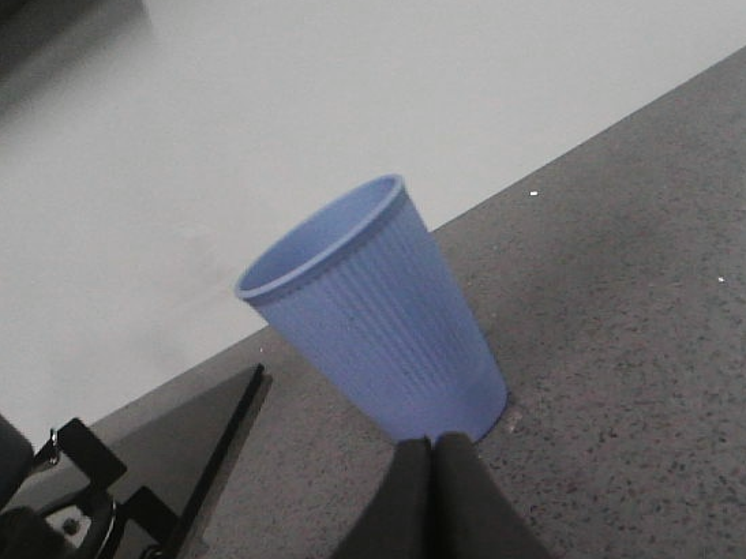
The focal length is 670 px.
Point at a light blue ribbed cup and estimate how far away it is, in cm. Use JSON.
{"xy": [357, 288], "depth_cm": 23.4}
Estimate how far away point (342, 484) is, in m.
0.320
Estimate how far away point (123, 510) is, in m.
0.429
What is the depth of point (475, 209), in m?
0.557
